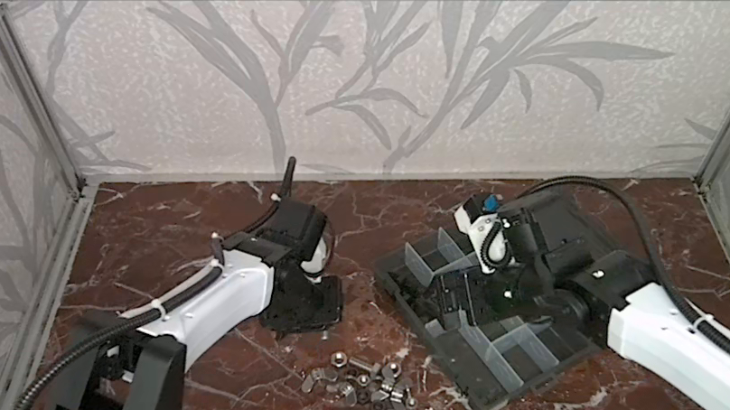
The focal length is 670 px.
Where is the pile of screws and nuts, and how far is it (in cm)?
(377, 387), 96.1 cm
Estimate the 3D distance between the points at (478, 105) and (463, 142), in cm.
8.9
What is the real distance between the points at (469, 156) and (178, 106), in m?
0.536
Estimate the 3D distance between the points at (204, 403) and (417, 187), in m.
0.546
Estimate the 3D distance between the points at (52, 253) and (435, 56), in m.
0.757
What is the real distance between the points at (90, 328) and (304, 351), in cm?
50.9
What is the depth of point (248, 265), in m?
0.675
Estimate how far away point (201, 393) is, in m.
0.967
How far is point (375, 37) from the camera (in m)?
1.064
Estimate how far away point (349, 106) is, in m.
1.163
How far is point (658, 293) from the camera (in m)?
0.577
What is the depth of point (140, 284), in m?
1.093
